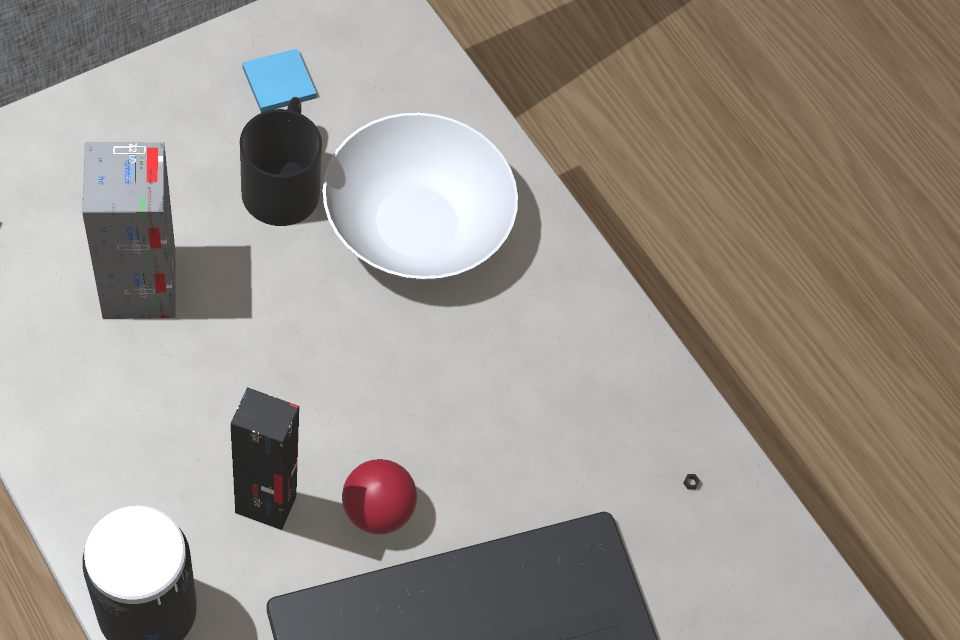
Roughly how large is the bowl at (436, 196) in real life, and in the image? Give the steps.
True size ≈ 18.8 cm
Opposite edges: (323, 196), (517, 196)
Size in pixels = 517 - 323 = 194 px
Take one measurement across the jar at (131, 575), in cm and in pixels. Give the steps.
True size ≈ 8.2 cm
Opposite edges: (86, 581), (191, 568)
Size in pixels = √((191 - 86)² + (581 - 568)²) = 106 px
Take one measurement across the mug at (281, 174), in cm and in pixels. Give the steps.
True size ≈ 11.3 cm
Opposite edges: (281, 109), (281, 225)
Size in pixels = 225 - 109 = 116 px
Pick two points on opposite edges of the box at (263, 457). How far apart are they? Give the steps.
True size ≈ 5.5 cm
Opposite edges: (232, 457), (297, 459)
Size in pixels = √((297 - 232)² + (459 - 457)²) = 65 px
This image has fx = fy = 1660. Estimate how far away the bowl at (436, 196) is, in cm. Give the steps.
Distance = focal length · true size / size in pixels = 1660 · 18.8 / 194 = 160.9 cm
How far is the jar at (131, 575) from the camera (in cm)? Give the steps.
Distance = focal length · true size / size in pixels = 1660 · 8.2 / 106 = 128.4 cm
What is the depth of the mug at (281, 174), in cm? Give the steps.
Distance = focal length · true size / size in pixels = 1660 · 11.3 / 116 = 161.7 cm
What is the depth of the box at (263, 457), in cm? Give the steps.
Distance = focal length · true size / size in pixels = 1660 · 5.5 / 65 = 140.5 cm
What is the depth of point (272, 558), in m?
1.47
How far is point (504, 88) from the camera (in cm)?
269.5
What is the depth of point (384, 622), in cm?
144.0
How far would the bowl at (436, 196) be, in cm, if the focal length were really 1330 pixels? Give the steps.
Distance = focal length · true size / size in pixels = 1330 · 18.8 / 194 = 128.9 cm
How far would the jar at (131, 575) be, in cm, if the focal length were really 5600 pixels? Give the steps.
Distance = focal length · true size / size in pixels = 5600 · 8.2 / 106 = 433.2 cm
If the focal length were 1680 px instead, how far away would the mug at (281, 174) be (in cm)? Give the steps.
Distance = focal length · true size / size in pixels = 1680 · 11.3 / 116 = 163.7 cm
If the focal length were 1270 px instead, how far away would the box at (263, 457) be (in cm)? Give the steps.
Distance = focal length · true size / size in pixels = 1270 · 5.5 / 65 = 107.5 cm
